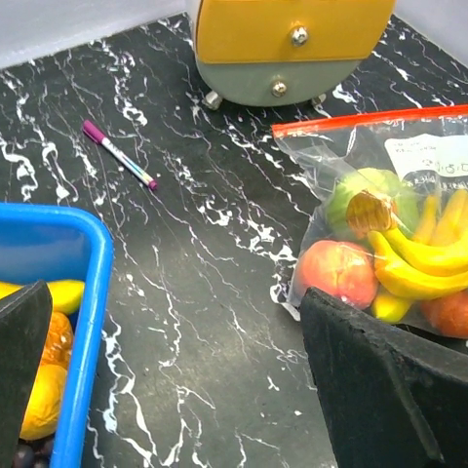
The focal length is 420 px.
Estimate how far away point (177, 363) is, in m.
0.42
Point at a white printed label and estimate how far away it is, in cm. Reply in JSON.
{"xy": [460, 155], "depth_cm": 43.3}
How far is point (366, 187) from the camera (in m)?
0.42
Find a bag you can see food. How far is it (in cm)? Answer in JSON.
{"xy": [411, 241], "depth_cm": 38.7}
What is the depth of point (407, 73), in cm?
67.0
